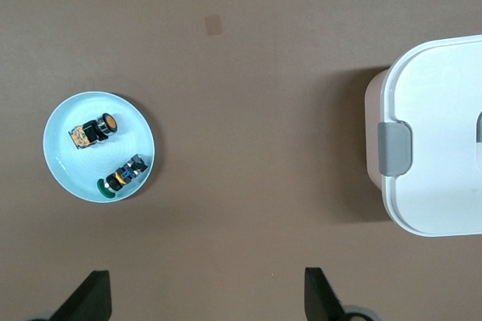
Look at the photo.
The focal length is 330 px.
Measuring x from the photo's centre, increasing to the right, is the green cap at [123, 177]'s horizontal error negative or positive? negative
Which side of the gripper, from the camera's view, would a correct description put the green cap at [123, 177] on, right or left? left
